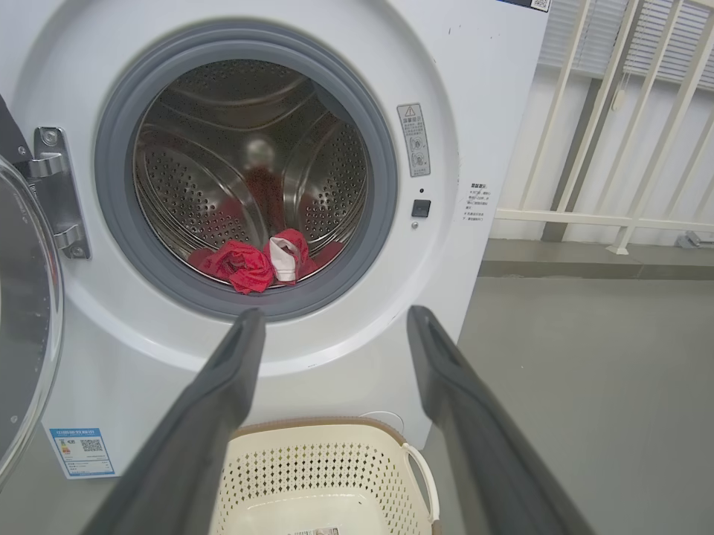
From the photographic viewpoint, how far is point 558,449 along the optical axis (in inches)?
29.56

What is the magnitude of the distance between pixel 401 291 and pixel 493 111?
253 mm

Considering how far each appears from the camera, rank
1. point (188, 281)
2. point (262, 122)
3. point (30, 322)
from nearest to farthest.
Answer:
point (30, 322)
point (188, 281)
point (262, 122)

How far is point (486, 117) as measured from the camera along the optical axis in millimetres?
432

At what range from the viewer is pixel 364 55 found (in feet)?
1.290

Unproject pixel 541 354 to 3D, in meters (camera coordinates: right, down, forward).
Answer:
(0.542, 0.256, 1.074)

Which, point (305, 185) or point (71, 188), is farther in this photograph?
point (305, 185)

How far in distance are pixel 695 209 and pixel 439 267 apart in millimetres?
2101

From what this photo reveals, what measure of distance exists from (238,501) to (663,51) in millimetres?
2092

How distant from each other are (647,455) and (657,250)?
5.057 feet

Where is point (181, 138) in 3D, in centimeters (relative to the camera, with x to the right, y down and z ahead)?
(-35.4, -26.0, 71.9)

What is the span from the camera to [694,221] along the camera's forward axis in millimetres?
1869

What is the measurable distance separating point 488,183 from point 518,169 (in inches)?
51.06

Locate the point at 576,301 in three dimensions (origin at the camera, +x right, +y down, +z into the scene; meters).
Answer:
(0.852, 0.134, 1.438)

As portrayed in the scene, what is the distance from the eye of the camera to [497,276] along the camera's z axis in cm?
158.4

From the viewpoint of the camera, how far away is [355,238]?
0.504 metres

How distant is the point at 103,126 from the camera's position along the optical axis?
361 mm

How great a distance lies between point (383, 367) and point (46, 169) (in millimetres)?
487

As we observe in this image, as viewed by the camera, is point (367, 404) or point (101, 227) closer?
point (101, 227)

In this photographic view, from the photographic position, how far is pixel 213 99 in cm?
68.6

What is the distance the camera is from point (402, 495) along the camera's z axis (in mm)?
521

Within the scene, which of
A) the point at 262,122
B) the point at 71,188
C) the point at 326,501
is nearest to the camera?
the point at 71,188

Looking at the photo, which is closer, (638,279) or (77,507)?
(77,507)
